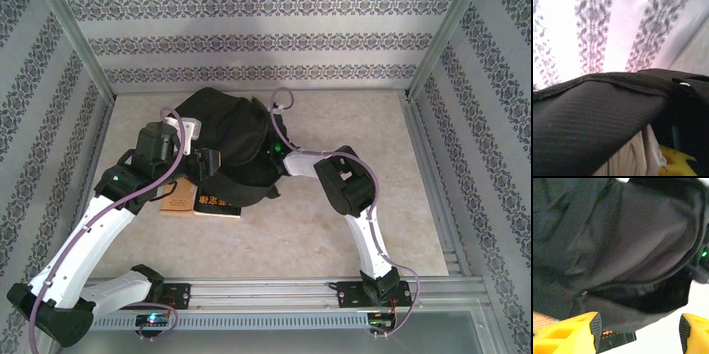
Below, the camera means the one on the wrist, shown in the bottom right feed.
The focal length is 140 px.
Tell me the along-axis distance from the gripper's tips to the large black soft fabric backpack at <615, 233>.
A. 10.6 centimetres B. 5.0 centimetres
A
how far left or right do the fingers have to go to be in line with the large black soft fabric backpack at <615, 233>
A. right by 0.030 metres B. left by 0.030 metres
B
